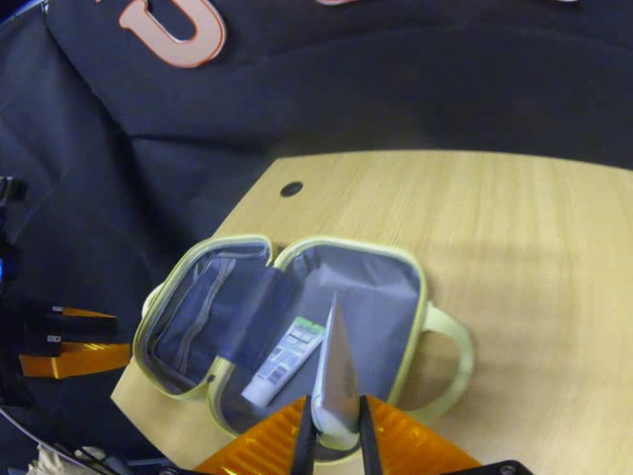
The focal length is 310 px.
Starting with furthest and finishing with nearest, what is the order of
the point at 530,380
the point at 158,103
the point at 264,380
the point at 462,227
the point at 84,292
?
the point at 84,292, the point at 158,103, the point at 462,227, the point at 264,380, the point at 530,380

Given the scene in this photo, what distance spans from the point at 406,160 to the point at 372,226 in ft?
0.675

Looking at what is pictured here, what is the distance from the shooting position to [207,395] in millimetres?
304

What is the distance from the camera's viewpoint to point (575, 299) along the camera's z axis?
0.288 m

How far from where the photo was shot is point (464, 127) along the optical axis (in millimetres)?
462

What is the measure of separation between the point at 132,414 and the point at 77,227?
1.930 ft

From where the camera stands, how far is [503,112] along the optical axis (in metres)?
0.394

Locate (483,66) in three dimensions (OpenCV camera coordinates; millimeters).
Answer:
(236, -296, 335)

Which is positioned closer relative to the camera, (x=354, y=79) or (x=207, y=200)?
(x=354, y=79)

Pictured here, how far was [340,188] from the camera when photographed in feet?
2.050

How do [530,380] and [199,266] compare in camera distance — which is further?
[199,266]

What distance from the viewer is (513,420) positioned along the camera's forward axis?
229 mm

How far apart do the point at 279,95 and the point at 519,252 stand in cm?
52.3

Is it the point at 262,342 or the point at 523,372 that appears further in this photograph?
the point at 262,342

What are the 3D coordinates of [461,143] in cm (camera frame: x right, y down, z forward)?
(26.4, -20.6, 50.3)

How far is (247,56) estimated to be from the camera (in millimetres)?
462

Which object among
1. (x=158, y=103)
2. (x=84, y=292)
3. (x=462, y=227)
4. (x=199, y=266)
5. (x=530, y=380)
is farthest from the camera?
(x=84, y=292)

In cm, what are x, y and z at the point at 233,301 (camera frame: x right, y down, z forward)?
(-13.2, 11.2, 46.2)

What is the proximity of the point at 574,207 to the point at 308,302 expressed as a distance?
0.473 m

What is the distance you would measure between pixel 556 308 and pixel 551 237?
132 mm

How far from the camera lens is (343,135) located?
0.603 metres

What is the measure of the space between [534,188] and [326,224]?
388 mm

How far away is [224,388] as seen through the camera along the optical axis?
0.318 meters
